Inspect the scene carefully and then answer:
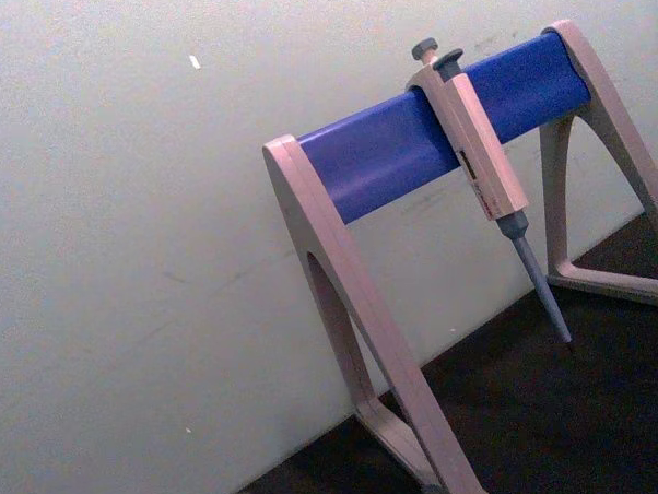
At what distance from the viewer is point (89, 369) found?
0.352 m

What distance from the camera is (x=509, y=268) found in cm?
47.5

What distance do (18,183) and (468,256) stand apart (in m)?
0.403

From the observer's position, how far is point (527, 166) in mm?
453

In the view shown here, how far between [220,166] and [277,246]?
84mm

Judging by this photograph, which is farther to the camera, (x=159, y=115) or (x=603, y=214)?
(x=603, y=214)

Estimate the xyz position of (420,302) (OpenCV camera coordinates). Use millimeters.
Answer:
(93, 57, 443)

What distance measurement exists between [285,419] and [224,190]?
0.749 feet

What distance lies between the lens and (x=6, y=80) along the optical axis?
0.959 feet

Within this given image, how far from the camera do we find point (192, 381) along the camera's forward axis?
0.384 m

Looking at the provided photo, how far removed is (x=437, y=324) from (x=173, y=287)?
266 mm

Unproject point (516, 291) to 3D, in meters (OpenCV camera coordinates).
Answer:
(0.210, 0.050, 0.482)

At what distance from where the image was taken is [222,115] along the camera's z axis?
348mm

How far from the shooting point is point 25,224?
1.033 feet

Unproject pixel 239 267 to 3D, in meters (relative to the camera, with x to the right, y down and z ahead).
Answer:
(-0.078, 0.018, 0.376)

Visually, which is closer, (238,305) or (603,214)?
(238,305)

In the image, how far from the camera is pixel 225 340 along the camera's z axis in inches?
15.20

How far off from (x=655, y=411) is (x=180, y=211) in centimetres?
34.8

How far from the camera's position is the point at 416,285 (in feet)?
1.436

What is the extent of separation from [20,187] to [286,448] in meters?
0.327
